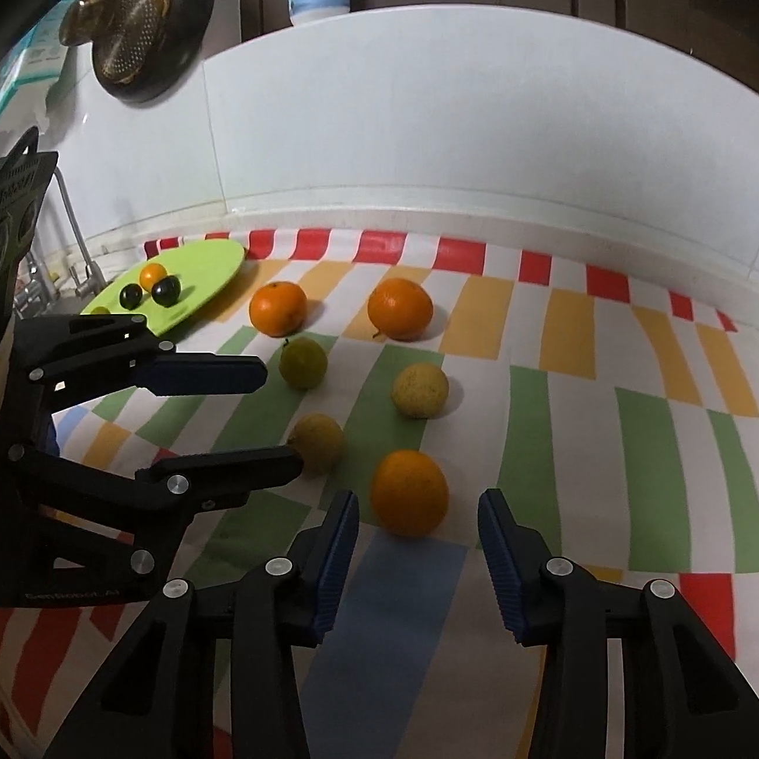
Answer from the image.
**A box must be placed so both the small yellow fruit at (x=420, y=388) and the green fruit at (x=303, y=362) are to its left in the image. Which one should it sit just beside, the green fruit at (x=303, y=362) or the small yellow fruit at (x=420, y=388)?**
the small yellow fruit

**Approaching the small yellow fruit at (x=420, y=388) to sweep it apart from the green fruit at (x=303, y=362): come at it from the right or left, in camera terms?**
left

